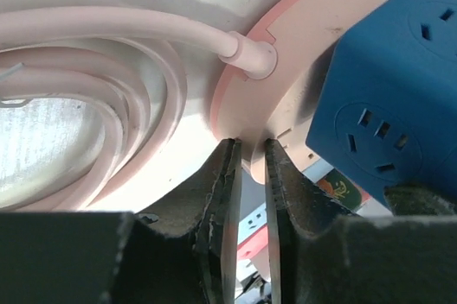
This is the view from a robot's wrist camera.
(1) Measure the sideways offset of the blue cube socket from the jaws. Measure in inches. Answer in JSON. Positive means right.
Solution: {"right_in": 2.2}
